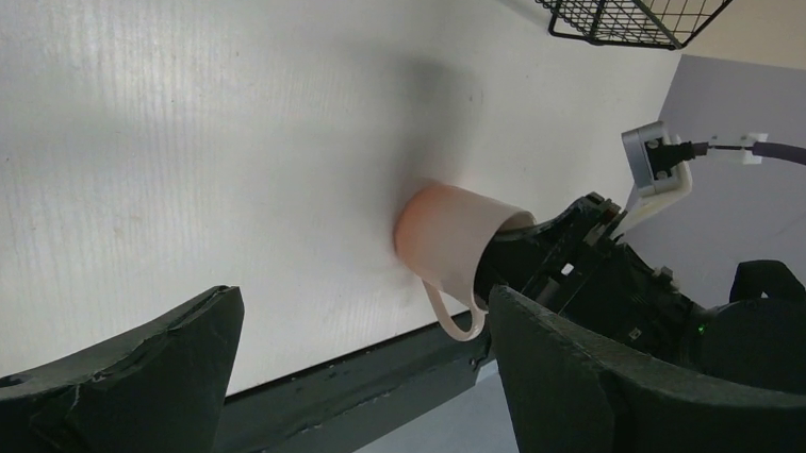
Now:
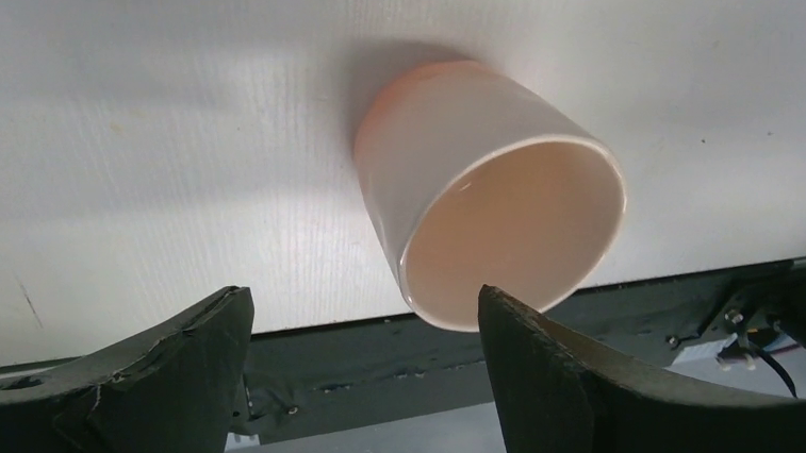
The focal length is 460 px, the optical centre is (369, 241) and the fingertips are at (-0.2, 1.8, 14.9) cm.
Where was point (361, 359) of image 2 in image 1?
[274, 420]
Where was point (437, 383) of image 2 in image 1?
[330, 433]
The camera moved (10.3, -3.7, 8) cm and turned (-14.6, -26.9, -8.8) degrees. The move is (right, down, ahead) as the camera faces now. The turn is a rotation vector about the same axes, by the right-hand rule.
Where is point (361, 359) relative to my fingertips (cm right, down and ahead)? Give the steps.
Match in image 1: (274, 420)
Lens distortion: small
Without the rotation = (274, 420) rotated by (14.6, 26.9, 8.8) degrees = (477, 295)
Shift in x = 477 - 361 = 116 px
Pixels from centre = 477 - 369 = 108 px
Depth = (focal length * move right - pixels from centre * move ahead) / shift = (460 * 10.3 - 108 * 8) / 116 = (4738 - 864) / 116 = 3874 / 116 = 33.4 cm
Right of the camera = (x - centre x) * depth / focal length = (361 - 369) * 33.4 / 460 = -0.6 cm
Down from the camera = (y - centre y) * depth / focal length = (359 - 241) * 33.4 / 460 = 8.6 cm
Offset = (right, down, depth) - fingertips = (-0.6, 8.6, 33.4) - (-0.2, 1.8, 14.9) = (-0.4, 6.8, 18.5) cm
Between the fingers? no
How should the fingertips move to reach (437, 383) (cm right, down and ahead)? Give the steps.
Match in image 1: (330, 433)
Lens distortion: small
Without the rotation = (330, 433) rotated by (14.6, 26.9, 8.8) degrees = (530, 321)
Shift in x = 530 - 437 = 93 px
Pixels from centre = 530 - 369 = 161 px
Depth = (focal length * move right - pixels from centre * move ahead) / shift = (460 * 10.3 - 161 * 8) / 93 = (4738 - 1288) / 93 = 3450 / 93 = 37.1 cm
Right of the camera = (x - centre x) * depth / focal length = (437 - 369) * 37.1 / 460 = 5.5 cm
Down from the camera = (y - centre y) * depth / focal length = (383 - 241) * 37.1 / 460 = 11.5 cm
Offset = (right, down, depth) - fingertips = (5.5, 11.5, 37.1) - (-0.2, 1.8, 14.9) = (5.7, 9.7, 22.2) cm
Between the fingers? no
